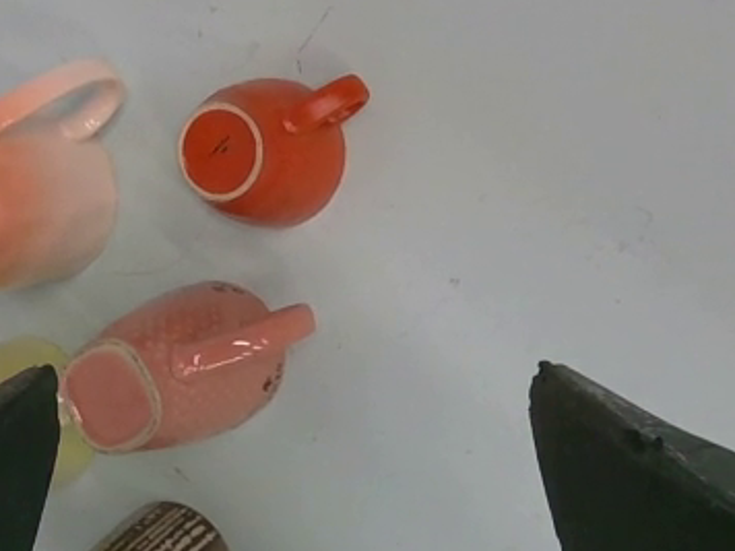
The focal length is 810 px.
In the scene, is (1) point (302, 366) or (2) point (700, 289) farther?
(1) point (302, 366)

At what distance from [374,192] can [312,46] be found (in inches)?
2.70

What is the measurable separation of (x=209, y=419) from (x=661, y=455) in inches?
9.61

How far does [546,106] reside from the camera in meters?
0.320

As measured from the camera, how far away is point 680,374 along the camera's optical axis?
317mm

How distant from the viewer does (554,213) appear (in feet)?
1.063

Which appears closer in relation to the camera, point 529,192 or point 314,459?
point 529,192

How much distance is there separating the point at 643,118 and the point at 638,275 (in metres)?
0.059

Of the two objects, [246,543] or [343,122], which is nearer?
[343,122]

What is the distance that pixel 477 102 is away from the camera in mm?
328

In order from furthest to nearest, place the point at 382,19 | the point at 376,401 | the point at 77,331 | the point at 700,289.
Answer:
1. the point at 77,331
2. the point at 376,401
3. the point at 382,19
4. the point at 700,289

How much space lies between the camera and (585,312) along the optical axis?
325mm

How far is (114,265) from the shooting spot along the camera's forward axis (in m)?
0.394

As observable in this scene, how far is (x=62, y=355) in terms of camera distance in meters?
0.406

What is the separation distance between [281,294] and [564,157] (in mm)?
136

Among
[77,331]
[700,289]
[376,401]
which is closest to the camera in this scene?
[700,289]

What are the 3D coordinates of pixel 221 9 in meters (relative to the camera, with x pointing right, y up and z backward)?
(-0.065, 0.119, -0.358)

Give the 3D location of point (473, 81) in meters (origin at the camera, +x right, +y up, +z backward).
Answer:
(0.042, 0.077, -0.327)

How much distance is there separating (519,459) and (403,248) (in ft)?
0.329

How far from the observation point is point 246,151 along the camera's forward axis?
0.304m

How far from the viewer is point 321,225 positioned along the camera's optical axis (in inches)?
14.02

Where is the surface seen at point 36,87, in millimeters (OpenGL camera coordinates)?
(-138, 79, -327)

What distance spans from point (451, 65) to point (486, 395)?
136mm
